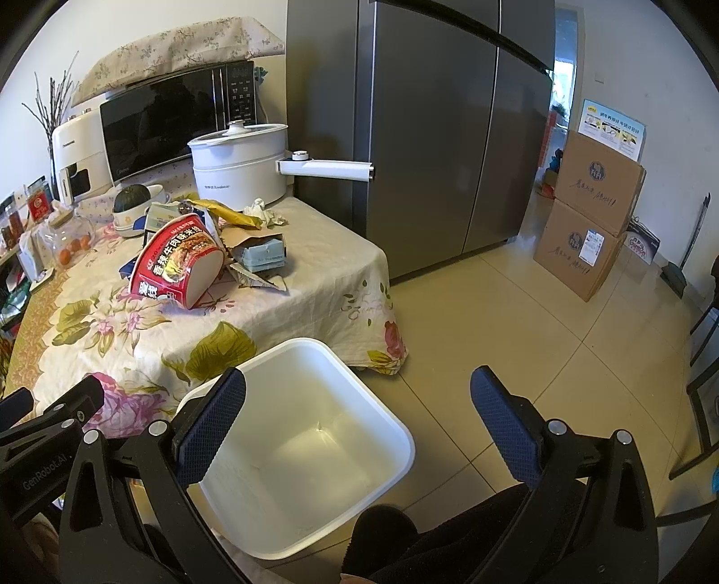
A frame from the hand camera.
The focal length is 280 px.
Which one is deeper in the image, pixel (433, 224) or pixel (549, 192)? Pixel (549, 192).
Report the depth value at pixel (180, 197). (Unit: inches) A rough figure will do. About 25 in.
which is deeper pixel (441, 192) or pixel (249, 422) Pixel (441, 192).
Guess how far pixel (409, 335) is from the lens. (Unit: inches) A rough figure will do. About 28 in.
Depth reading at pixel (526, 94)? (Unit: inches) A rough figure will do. About 24 in.
